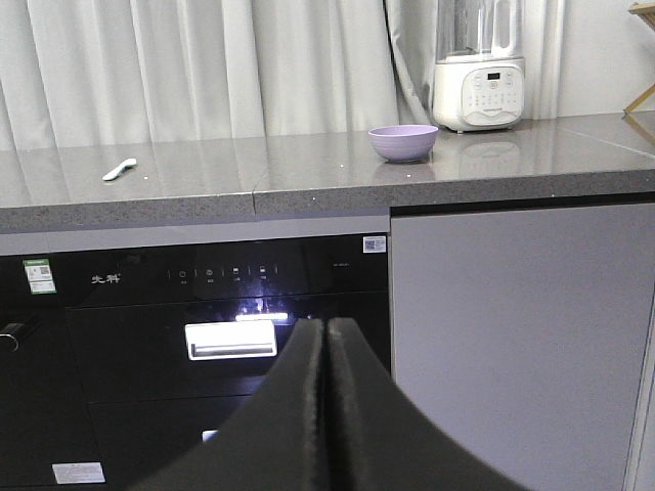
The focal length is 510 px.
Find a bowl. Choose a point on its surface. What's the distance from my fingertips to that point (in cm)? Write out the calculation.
Where the fingertips would meet: at (328, 357), depth ≈ 12.0 cm
Bowl: at (404, 141), depth ≈ 93.9 cm
Forward = object depth − fingertip depth = 93.9 − 12.0 = 81.9 cm
Right of the fingertips ≈ 14.1 cm
Down from the fingertips ≈ -19.1 cm
Straight-line distance = √(forward² + right² + down²) = √(81.9² + 14.1² + (-19.1)²) = 85.3 cm
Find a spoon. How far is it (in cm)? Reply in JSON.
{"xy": [118, 169], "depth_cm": 106.3}
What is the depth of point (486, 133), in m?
1.25
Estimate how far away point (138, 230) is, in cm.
87.9
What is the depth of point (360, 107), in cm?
144.5
